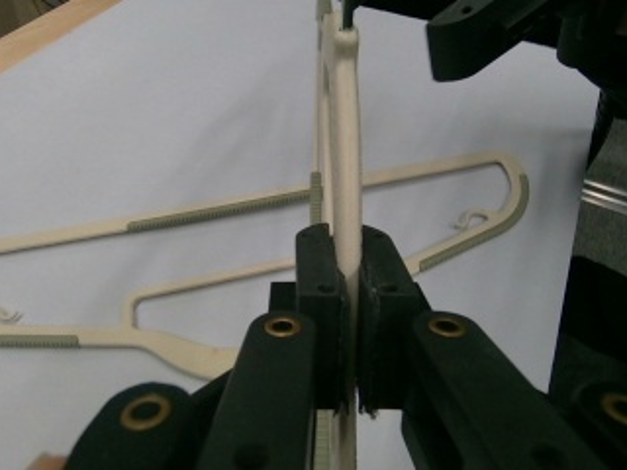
Input: Point (114, 282) or point (300, 112), farther from camera?
Output: point (300, 112)
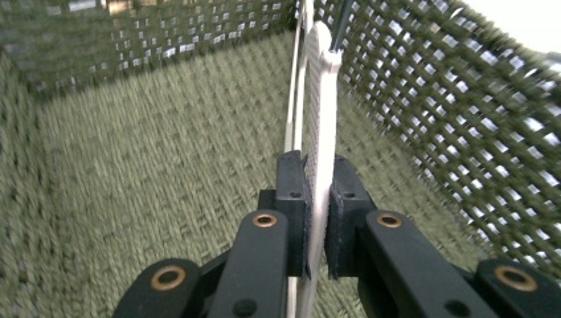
Input: Point (537, 39) or point (53, 138), farther from camera?
Output: point (537, 39)
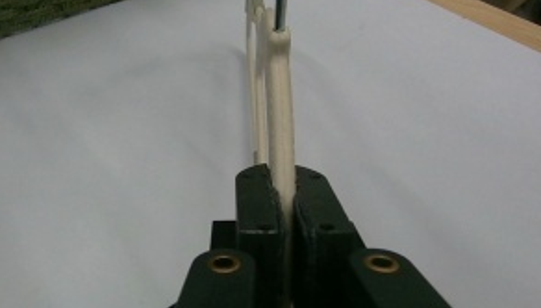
Input: Point (423, 180) or point (115, 2), farther from camera?
Output: point (115, 2)
